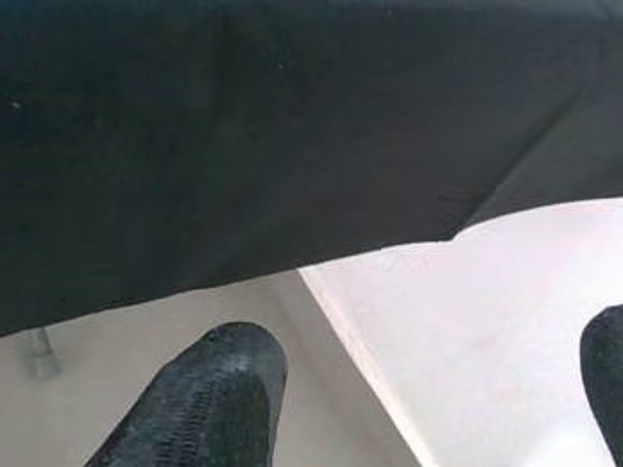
Input: quick q: the surface at (160, 45) farther from cam than the surface at (251, 360)? Answer yes or no.
Output: yes
Input: How far are the surface at (409, 349) and the surface at (192, 428) from each other?
Output: ~31.2in
Input: depth of the surface at (192, 428)
Output: ~2.9in
Input: Let me know the depth of the surface at (382, 349).
Output: ~34.7in
Input: Does the surface at (409, 349) sit beyond the 50in mark from the camera? Answer yes or no.
Output: no
Input: how far away is the surface at (247, 457) from the camera in this shot
Output: ~3.2in
Input: How far off is the surface at (532, 127) from whoever took this picture?
Output: ~9.4in
